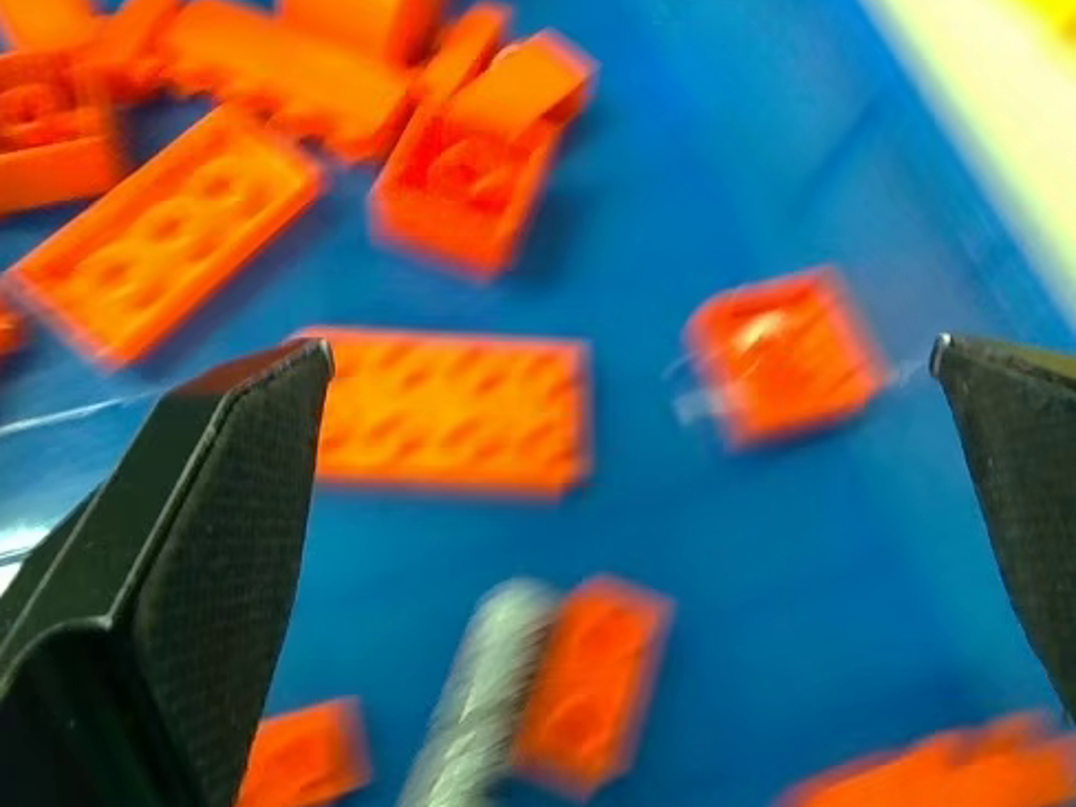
A ruler laid along the orange brick near (155, 245) would read about 6.2 cm.
From the image, the width of the orange brick near (155, 245) is estimated at 3.1 cm.
Seen from the camera, the orange brick near (155, 245) lies at a depth of 18.4 cm.
